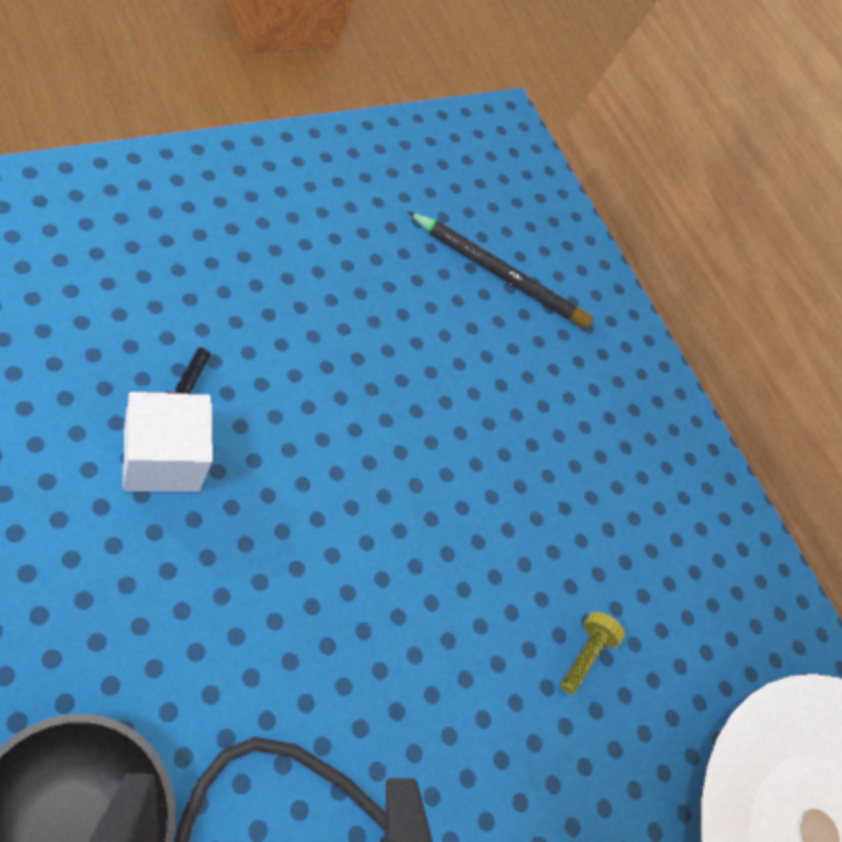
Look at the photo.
what correction lines the end effector up with the pen? horizontal and vertical
Right by 0.106 m and up by 0.058 m
Give the horizontal offset in the image from the fingertips to the block at column 167, row 442.
Left by 0.069 m
Where's the bolt at column 192, row 373 relative to you, gripper frame, all three ways?
Left by 0.068 m, up by 0.011 m and forward by 0.311 m
does the gripper need to shift left to line up with the bolt at column 594, row 645
Return a boolean.
False
